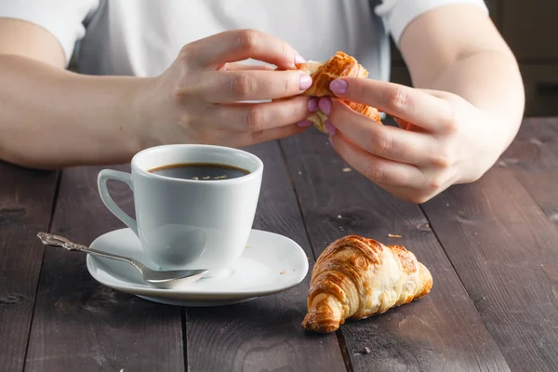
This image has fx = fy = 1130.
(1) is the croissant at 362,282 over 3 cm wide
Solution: yes
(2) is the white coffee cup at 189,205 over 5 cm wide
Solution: yes
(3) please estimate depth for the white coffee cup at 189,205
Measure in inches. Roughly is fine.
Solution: about 30 in
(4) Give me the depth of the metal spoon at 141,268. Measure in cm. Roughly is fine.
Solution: about 77 cm
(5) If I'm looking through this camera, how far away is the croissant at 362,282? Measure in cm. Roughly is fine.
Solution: about 75 cm
